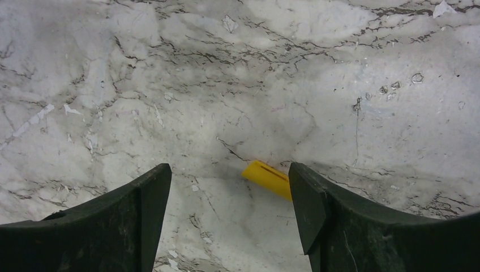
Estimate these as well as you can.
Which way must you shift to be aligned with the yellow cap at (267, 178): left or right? That's right.
